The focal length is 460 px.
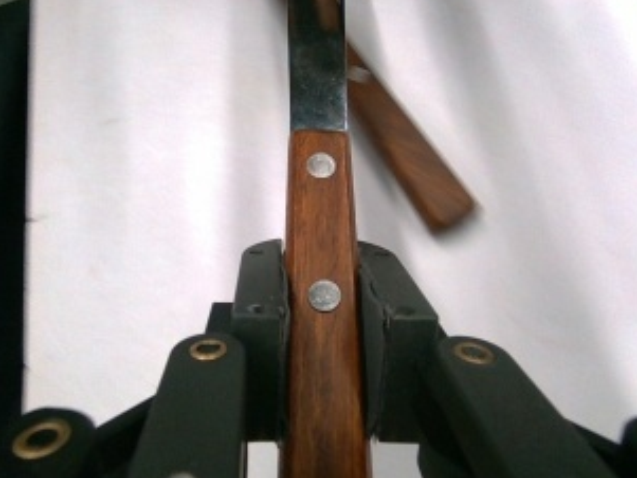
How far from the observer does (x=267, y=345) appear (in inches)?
2.81

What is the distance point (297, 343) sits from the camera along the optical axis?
79mm

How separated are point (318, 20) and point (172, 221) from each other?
7.6cm

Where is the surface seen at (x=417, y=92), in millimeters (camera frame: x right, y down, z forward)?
(35, -53, 171)

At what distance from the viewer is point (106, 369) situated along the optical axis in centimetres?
13.3

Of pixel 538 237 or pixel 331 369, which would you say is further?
pixel 538 237

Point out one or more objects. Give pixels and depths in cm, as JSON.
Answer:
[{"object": "handle", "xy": [326, 307], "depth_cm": 8.2}]

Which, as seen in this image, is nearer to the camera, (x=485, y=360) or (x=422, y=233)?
(x=485, y=360)

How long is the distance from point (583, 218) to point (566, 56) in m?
0.07

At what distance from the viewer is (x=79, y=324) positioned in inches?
5.38

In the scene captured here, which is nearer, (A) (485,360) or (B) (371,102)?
(A) (485,360)

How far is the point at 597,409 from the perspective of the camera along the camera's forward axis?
136 mm

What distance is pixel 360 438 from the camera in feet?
0.23

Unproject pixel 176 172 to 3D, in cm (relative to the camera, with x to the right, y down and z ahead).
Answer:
(-5.0, -2.3, 15.6)

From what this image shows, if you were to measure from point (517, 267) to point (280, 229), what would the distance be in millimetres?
74

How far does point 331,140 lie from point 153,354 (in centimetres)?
8.4

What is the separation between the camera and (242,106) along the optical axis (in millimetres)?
167

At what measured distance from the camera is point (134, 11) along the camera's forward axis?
0.592 ft
